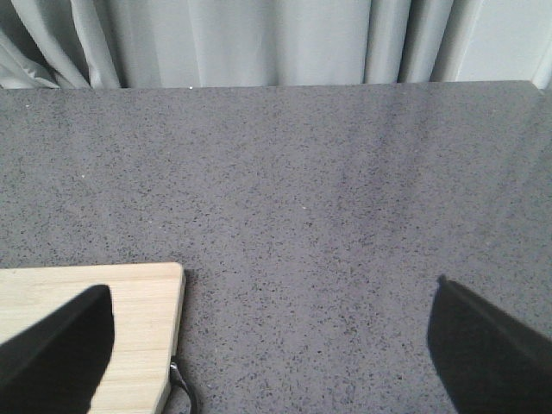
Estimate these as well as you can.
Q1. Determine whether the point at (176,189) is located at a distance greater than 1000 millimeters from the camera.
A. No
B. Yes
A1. A

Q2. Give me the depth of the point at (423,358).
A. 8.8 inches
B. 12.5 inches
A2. B

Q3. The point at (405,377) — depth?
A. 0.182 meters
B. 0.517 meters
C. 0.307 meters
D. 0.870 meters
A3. C

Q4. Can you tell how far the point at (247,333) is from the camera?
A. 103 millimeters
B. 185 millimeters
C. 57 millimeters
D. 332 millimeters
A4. D

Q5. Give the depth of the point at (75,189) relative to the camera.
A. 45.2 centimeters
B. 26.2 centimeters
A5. A

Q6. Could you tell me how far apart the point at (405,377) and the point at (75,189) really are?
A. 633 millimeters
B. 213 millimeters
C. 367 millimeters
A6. C

